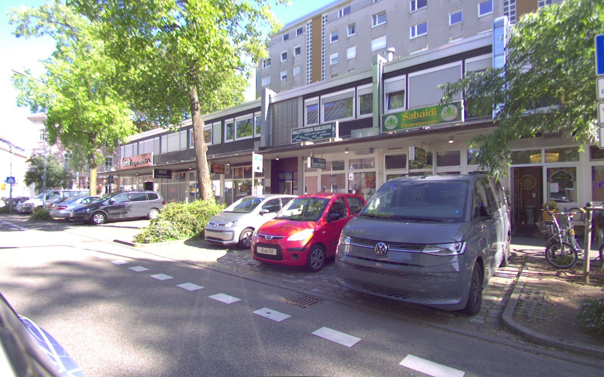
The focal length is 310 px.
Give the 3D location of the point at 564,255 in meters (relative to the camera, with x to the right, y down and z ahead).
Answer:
(5.44, 1.36, 6.40)

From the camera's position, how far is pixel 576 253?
19.8ft

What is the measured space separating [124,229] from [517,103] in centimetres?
1501

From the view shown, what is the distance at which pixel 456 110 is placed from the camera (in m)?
10.5

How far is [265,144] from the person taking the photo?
735 inches

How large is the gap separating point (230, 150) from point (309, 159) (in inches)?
280

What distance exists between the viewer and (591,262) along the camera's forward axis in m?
6.28

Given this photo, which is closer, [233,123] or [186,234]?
[186,234]

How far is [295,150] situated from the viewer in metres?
15.0

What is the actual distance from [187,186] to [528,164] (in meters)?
21.8

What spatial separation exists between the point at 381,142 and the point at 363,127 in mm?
2634

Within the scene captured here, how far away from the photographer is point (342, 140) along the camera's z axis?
14.4 m

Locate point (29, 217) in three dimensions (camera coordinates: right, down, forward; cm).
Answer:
(-1943, 214, 2274)

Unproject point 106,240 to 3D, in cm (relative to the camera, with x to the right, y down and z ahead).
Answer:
(-663, 180, 1088)

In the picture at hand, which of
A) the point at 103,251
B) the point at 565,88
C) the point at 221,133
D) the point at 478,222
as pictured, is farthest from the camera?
the point at 221,133

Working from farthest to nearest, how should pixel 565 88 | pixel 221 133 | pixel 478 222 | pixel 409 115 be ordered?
pixel 221 133 > pixel 409 115 > pixel 565 88 > pixel 478 222

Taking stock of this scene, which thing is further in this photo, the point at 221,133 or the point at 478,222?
the point at 221,133

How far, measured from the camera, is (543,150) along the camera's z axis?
10.5 meters

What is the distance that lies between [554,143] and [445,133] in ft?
11.2

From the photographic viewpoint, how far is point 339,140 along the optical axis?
13.4 m

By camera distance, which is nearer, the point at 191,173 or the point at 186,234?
the point at 186,234

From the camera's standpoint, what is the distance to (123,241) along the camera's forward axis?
32.9ft

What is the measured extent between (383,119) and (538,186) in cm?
641
